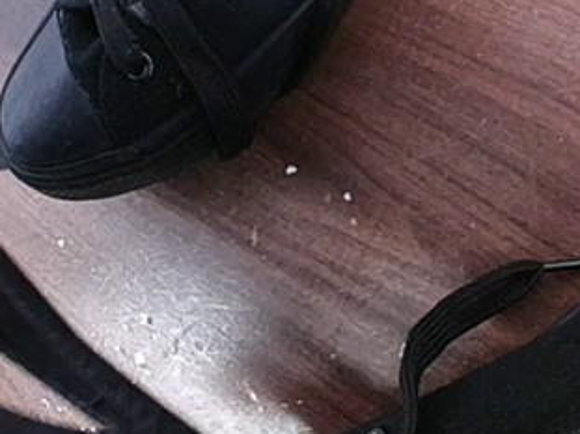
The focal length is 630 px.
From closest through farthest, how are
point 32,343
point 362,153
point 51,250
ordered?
point 32,343, point 362,153, point 51,250

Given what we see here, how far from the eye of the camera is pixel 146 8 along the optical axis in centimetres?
17.2

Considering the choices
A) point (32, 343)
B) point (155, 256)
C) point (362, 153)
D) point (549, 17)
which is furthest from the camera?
point (155, 256)

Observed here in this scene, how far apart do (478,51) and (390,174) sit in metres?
0.05

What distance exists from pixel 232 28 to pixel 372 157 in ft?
0.19

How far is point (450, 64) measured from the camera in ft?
0.60

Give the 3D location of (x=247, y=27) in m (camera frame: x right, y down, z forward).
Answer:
(-0.013, -0.054, 0.175)

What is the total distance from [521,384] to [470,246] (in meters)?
0.06

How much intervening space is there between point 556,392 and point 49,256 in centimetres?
21.0

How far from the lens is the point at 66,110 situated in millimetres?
189

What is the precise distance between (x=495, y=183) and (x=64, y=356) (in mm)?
123

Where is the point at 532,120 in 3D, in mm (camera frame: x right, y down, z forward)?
(69, -28, 169)

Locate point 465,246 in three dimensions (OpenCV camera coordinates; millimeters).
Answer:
(50, 9, 176)

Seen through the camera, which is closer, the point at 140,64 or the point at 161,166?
the point at 140,64

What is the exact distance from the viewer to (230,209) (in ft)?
0.70

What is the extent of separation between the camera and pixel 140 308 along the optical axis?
22.9 cm

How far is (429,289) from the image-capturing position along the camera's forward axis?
18.0cm

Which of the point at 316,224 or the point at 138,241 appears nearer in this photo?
the point at 316,224

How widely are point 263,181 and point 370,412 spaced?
82 mm

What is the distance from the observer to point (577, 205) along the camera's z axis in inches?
6.38

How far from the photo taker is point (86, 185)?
20.1cm

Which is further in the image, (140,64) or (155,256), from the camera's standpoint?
(155,256)

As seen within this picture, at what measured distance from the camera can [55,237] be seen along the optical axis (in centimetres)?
25.3
